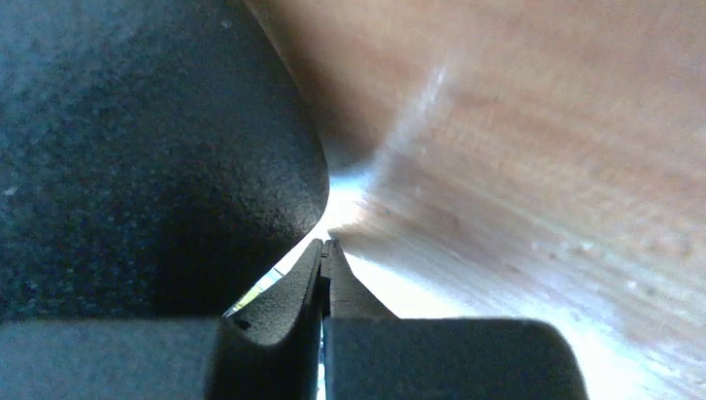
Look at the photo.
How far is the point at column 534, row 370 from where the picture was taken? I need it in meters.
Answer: 0.032 m, roughly.
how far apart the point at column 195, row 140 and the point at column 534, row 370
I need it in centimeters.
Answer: Estimated: 7.8 cm.
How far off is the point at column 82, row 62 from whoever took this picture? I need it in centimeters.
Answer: Somewhere near 7.3 cm.
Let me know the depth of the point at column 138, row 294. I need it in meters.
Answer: Approximately 0.089 m.
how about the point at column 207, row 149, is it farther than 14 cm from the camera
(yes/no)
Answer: no
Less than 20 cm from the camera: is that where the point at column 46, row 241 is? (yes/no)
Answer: yes
